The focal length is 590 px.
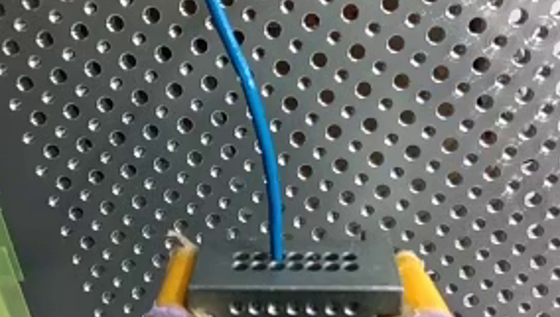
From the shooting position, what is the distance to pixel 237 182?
343mm

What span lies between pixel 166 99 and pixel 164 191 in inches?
2.19

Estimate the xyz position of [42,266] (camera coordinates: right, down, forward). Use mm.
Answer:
(-148, 68, 371)

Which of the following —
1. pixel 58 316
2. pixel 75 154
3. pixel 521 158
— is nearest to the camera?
pixel 521 158

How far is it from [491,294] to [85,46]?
0.888 feet

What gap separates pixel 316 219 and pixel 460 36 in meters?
0.13

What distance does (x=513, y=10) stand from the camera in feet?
0.97

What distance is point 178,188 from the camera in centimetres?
34.4

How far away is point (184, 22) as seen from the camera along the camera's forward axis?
0.31m

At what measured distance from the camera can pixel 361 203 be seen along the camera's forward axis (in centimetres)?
33.7

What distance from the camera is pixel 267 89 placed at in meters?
0.32

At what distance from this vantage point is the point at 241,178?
340 millimetres

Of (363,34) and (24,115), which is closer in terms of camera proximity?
(363,34)

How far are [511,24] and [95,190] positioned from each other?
0.24 m

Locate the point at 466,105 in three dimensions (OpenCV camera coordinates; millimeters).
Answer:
(98, -28, 313)

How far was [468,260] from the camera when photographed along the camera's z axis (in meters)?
0.34

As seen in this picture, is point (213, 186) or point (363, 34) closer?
point (363, 34)
